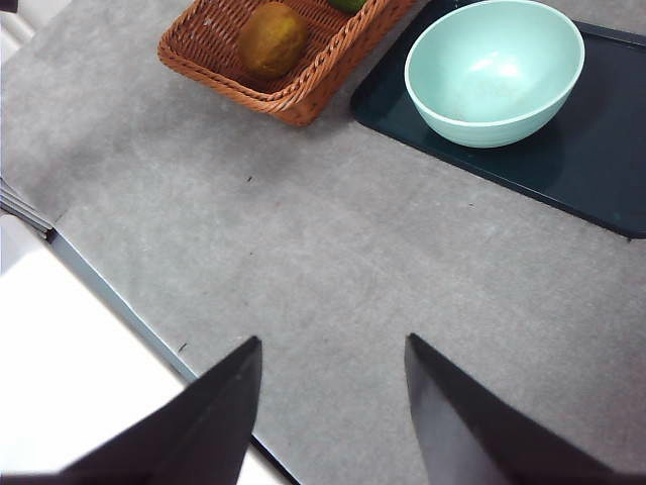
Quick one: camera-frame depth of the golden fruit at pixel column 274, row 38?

41.8 cm.

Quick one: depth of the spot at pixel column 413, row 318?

31.6 cm.

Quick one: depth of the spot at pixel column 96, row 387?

36.5 cm.

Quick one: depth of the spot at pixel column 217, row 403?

8.8 cm.

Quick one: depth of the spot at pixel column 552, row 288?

29.9 cm.

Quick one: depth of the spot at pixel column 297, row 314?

34.2 cm.

